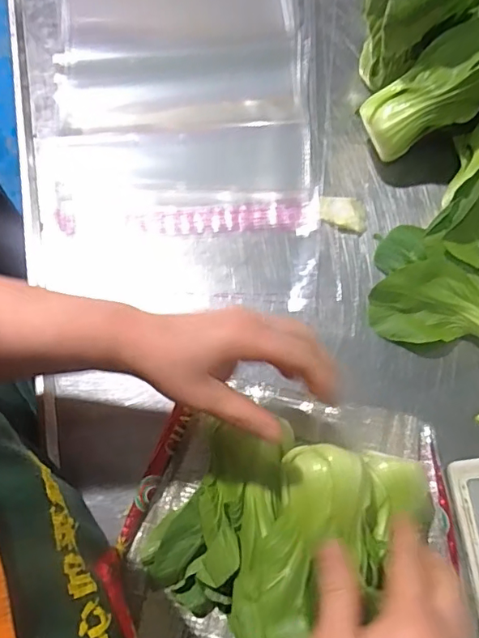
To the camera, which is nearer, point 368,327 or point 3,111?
point 368,327

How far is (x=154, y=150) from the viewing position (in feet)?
1.698

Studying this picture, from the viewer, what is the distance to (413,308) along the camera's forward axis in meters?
0.467

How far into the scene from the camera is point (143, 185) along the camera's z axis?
50.5cm

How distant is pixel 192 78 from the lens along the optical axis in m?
0.545

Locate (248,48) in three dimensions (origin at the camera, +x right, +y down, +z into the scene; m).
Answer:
(0.008, -0.276, 0.556)

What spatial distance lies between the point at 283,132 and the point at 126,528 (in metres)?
0.388

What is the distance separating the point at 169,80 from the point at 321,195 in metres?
0.194

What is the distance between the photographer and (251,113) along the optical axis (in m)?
0.549

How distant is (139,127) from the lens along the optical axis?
0.528 meters

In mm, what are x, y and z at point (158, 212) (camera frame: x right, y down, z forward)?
(-79, -101, 507)

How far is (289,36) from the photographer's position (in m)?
0.563

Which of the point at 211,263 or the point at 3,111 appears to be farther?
the point at 3,111

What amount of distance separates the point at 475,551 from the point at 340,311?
225 mm

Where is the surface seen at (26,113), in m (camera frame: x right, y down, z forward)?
(-0.216, -0.206, 0.535)

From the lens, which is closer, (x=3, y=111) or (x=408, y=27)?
(x=408, y=27)

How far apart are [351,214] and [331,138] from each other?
0.299 ft

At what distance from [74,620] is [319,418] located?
27.0 cm

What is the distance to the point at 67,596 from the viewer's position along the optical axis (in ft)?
0.704

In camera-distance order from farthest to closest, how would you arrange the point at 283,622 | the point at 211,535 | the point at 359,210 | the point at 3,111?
the point at 3,111 > the point at 359,210 > the point at 211,535 > the point at 283,622

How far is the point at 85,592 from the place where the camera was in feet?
0.733

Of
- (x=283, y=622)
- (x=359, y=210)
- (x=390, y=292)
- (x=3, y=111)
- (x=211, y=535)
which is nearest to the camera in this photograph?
(x=283, y=622)

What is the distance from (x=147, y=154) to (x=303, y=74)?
18.5 cm
